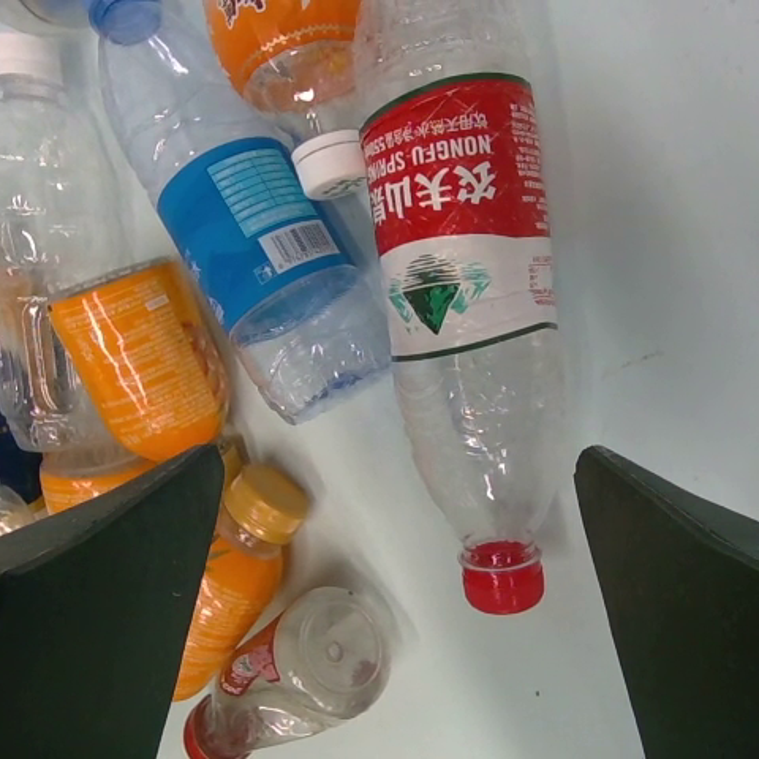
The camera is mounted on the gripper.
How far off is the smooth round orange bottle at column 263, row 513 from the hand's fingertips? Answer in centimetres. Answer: 16
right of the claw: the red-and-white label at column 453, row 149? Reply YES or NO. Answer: YES
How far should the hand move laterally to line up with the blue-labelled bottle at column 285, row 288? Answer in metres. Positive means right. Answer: -0.04
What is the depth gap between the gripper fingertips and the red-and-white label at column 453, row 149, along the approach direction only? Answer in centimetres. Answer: 10
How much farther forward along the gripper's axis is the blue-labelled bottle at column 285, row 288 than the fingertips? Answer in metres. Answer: 0.09
